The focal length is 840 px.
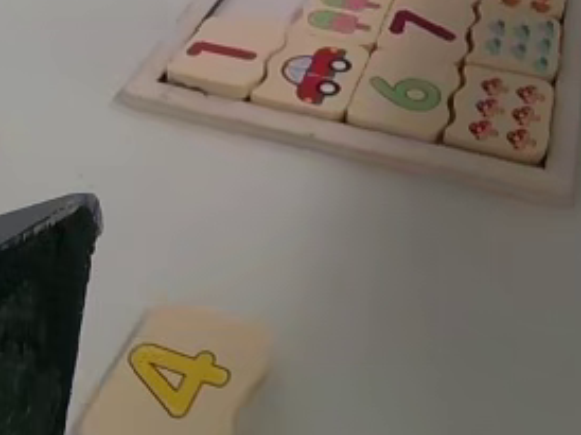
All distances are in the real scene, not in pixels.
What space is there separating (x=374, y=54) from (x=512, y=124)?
0.157ft

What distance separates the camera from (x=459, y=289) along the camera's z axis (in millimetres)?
195

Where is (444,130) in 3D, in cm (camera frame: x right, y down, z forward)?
(4.3, -2.4, 23.0)

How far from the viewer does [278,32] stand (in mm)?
259

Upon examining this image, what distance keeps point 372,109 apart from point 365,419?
0.095 meters

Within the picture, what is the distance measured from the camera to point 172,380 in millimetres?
173

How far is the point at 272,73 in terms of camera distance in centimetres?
24.4

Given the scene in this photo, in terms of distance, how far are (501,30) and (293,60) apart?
0.233 ft

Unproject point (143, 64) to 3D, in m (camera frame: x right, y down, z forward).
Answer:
(-0.044, -0.046, 0.248)

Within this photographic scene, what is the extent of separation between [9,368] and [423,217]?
14.8 centimetres

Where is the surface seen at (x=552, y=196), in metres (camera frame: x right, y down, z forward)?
(0.069, -0.006, 0.217)

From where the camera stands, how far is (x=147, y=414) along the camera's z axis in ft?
0.550

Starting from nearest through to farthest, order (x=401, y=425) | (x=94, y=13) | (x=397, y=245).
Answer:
(x=401, y=425), (x=397, y=245), (x=94, y=13)

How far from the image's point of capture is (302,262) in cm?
19.8

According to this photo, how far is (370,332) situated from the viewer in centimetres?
18.5

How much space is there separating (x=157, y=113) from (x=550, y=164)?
0.357 ft

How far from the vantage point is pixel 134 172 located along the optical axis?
8.50 inches

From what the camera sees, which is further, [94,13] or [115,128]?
[94,13]

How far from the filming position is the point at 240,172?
218mm

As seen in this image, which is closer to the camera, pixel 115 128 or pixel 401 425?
pixel 401 425

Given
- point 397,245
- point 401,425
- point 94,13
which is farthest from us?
point 94,13

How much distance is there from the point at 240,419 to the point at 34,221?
9.5 cm
